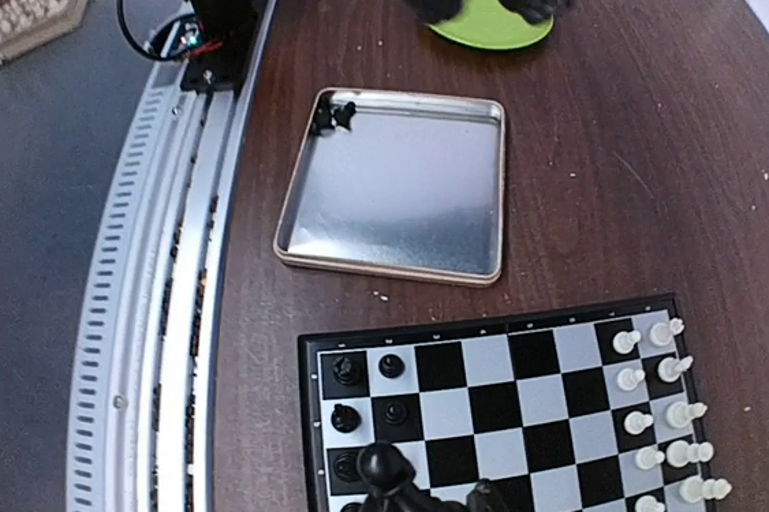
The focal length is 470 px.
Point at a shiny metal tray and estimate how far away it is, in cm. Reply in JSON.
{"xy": [396, 195], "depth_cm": 36.7}
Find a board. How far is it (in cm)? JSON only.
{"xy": [515, 400], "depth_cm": 29.0}
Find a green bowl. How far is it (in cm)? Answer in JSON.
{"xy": [484, 25], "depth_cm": 45.3}
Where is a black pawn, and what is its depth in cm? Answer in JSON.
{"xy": [344, 417], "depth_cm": 27.2}
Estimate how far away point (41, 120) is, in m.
0.40
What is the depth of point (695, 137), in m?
0.41
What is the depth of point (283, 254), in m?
0.33
